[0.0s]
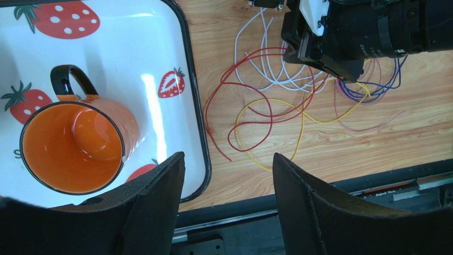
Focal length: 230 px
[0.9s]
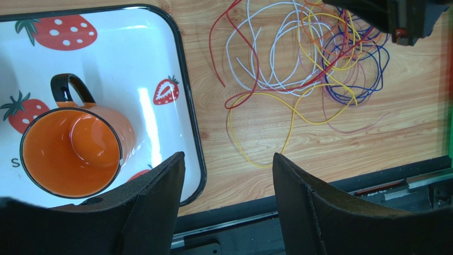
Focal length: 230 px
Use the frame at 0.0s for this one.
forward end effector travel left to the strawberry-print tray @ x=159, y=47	7.0 inches
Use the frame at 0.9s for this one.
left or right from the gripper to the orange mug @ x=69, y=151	Left
